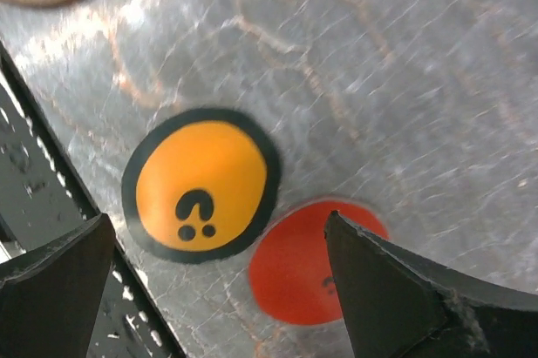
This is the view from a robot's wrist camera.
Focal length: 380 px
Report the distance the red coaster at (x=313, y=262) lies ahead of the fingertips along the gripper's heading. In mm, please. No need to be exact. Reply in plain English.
About 20 millimetres, forward only.
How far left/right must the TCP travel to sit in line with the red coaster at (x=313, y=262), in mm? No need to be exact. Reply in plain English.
Just about 54 millimetres to the right.
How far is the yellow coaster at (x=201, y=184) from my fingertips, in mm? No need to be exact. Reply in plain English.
Distance is 57 millimetres.
